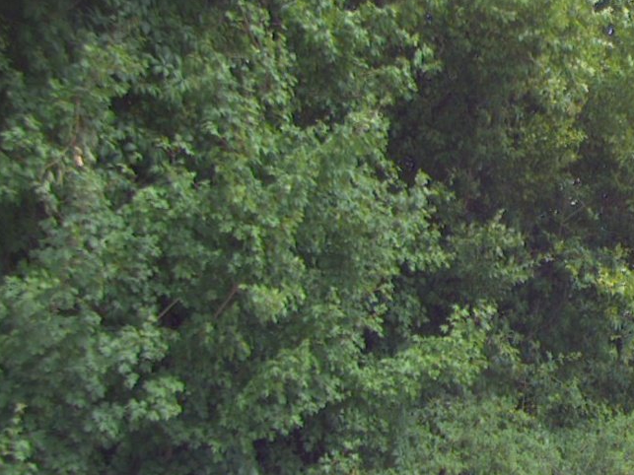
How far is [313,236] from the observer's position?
7315 mm

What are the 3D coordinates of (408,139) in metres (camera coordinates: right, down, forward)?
(0.79, -0.80, 8.45)

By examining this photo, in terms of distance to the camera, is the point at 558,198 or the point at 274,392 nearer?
the point at 274,392

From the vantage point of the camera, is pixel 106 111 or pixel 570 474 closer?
pixel 106 111

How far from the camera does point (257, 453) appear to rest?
7.36m

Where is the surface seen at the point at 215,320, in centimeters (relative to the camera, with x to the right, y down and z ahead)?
(-59, 49, 607)

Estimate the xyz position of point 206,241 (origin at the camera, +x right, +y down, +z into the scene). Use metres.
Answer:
(-0.63, 0.03, 6.03)

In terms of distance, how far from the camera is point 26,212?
7.06 metres

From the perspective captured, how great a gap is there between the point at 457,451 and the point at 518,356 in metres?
1.63

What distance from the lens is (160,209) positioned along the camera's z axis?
5854 mm

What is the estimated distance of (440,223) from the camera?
317 inches

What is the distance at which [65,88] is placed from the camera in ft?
19.1

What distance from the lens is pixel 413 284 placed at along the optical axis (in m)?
8.70

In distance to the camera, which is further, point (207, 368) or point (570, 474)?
point (570, 474)

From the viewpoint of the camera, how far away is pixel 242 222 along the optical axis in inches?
225

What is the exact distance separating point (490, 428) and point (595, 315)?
1.49m

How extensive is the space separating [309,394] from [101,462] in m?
1.46

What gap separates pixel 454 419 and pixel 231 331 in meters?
2.98

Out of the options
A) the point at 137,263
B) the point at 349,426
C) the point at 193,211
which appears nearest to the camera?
the point at 193,211

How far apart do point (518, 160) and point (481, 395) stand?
233 centimetres

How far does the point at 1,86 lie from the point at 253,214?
6.45 ft

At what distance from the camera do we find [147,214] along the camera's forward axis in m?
5.82

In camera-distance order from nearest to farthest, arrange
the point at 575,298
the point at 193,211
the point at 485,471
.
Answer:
1. the point at 193,211
2. the point at 485,471
3. the point at 575,298
